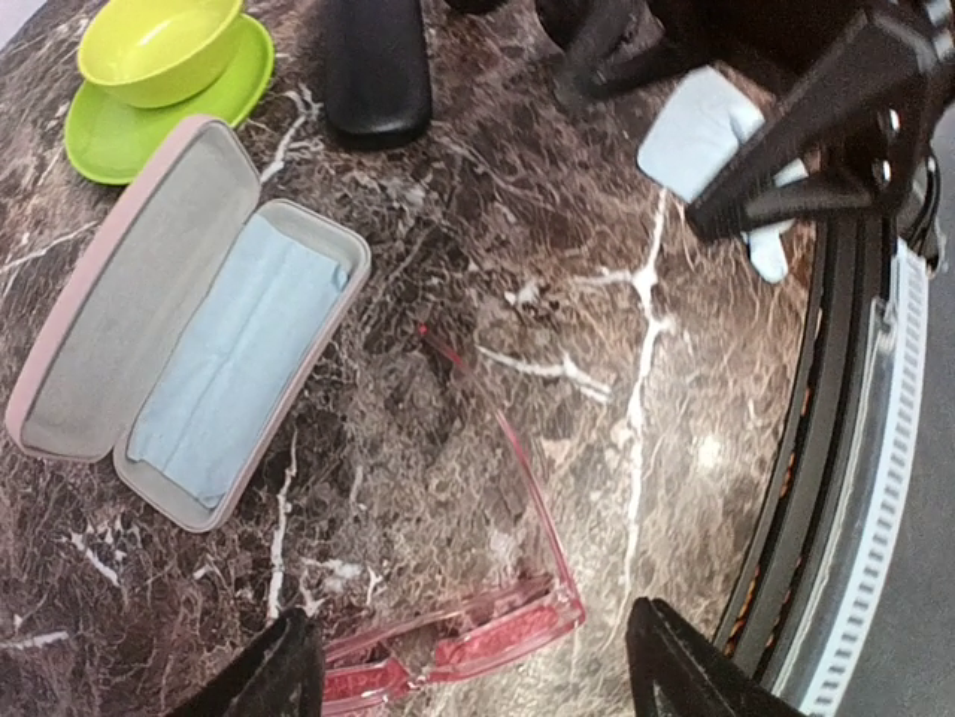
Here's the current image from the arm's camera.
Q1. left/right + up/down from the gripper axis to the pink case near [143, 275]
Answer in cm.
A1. 15.0 to the left, 4.1 up

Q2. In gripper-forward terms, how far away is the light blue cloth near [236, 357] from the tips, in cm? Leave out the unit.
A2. 15.1

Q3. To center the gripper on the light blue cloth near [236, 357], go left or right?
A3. left

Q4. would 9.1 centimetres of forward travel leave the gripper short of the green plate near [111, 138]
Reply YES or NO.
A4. YES.

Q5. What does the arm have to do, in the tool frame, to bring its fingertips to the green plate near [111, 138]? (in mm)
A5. 231 to the left, 115 up, 226 forward

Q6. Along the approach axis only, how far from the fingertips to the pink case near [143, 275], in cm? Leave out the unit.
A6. 13.6

